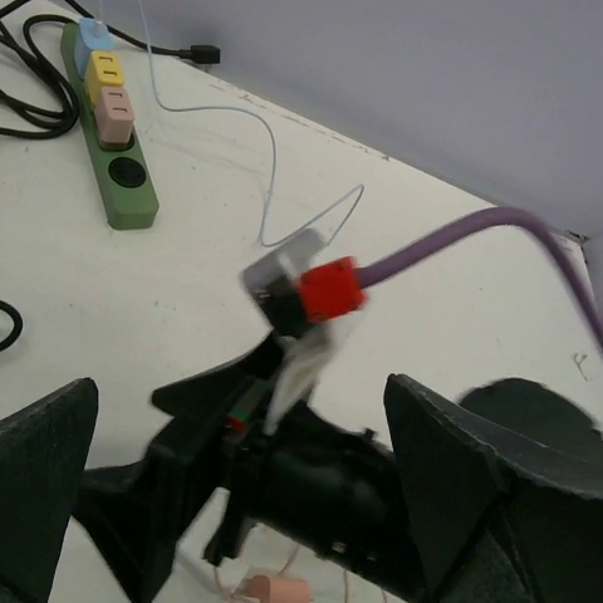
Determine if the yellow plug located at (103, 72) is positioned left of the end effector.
yes

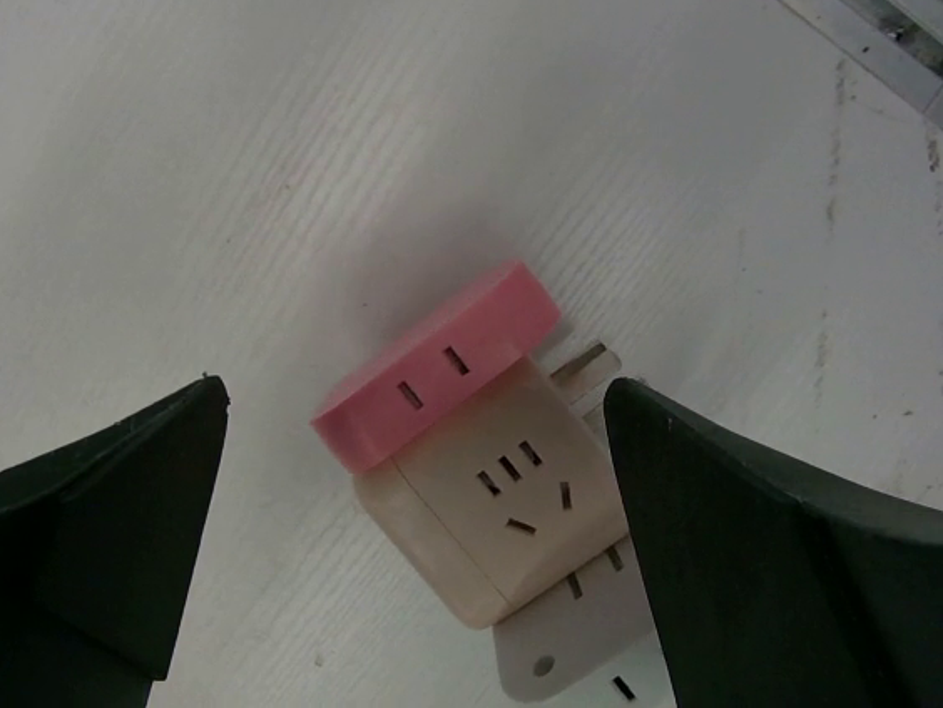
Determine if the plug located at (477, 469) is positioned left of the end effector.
no

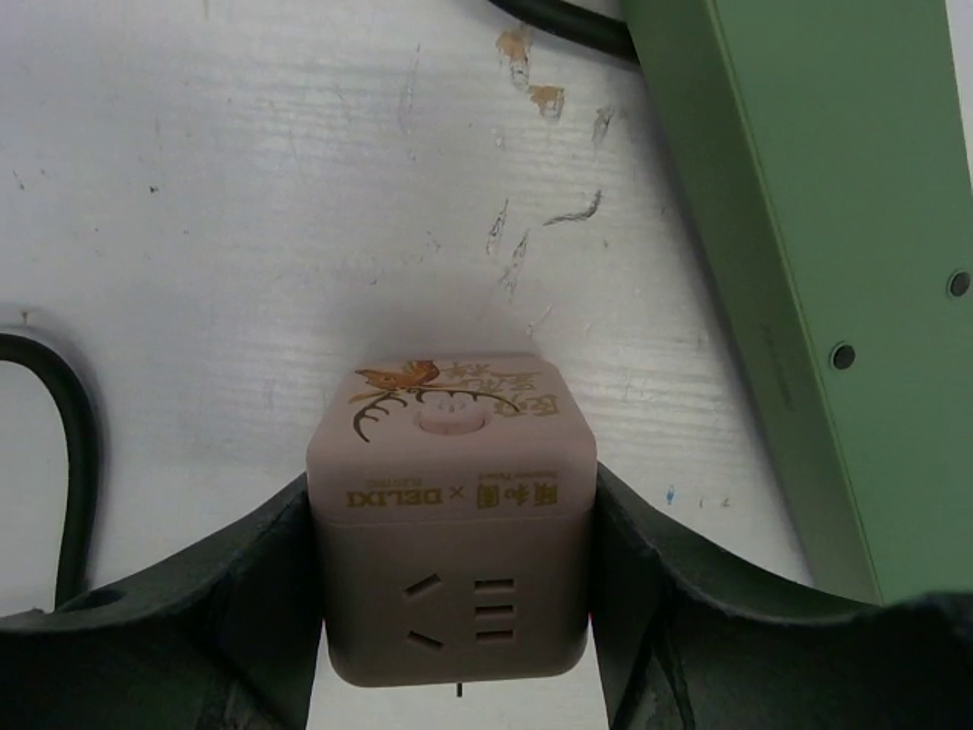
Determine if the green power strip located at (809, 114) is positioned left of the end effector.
no

